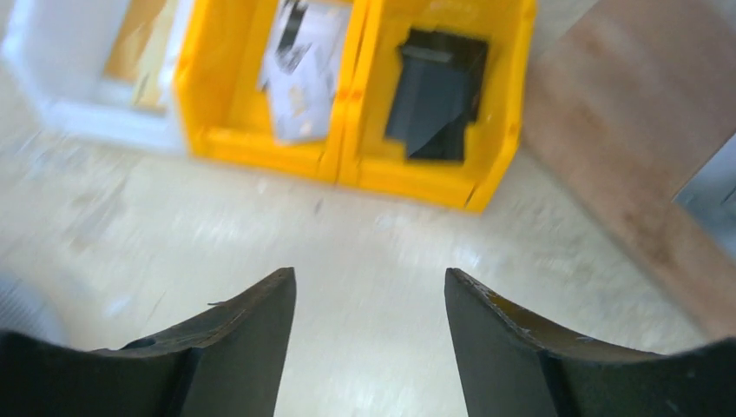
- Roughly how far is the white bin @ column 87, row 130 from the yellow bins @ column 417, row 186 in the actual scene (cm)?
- The segment joining the white bin @ column 87, row 130 and the yellow bins @ column 417, row 186 has a length of 26.9 cm.
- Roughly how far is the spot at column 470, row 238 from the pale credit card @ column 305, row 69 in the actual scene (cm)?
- The segment joining the spot at column 470, row 238 and the pale credit card @ column 305, row 69 has a length of 21.0 cm.
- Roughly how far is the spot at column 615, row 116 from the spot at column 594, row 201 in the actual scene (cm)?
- The segment joining the spot at column 615, row 116 and the spot at column 594, row 201 has a length of 8.0 cm.
